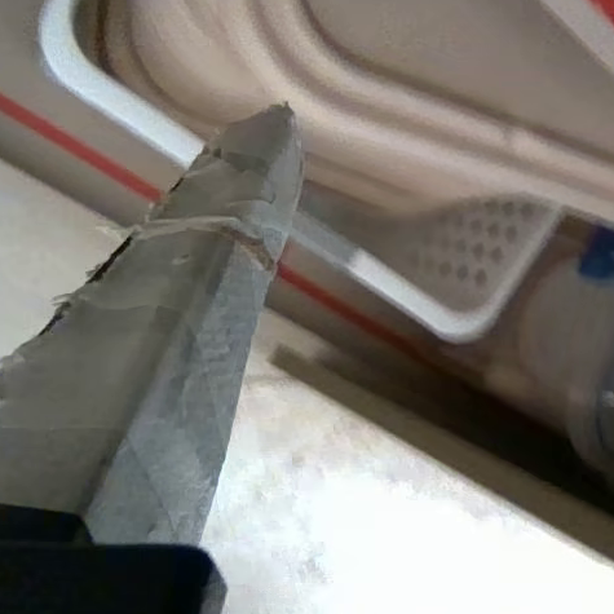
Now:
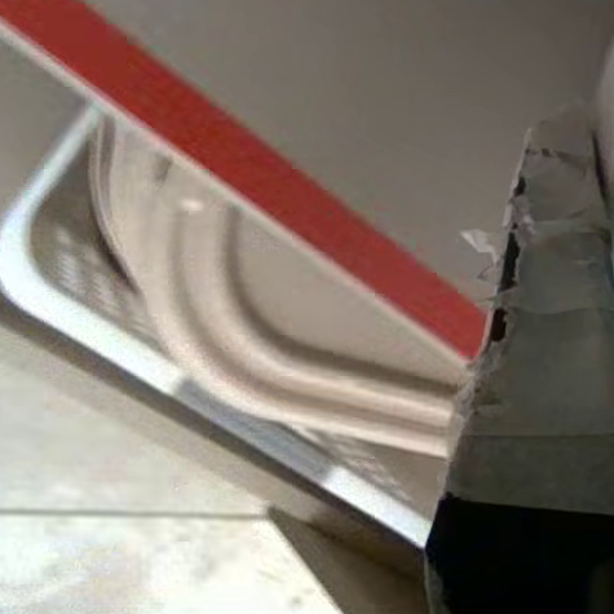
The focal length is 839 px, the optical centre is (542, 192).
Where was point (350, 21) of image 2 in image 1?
out of view
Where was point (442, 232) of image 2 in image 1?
out of view
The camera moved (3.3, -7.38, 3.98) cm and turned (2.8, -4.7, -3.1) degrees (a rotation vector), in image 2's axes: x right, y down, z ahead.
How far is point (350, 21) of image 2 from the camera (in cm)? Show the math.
Match in image 1: out of view, so can't triangulate
Depth ~ 13.6 cm
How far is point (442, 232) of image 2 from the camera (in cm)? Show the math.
Match in image 1: out of view, so can't triangulate
Depth ~ 15.0 cm
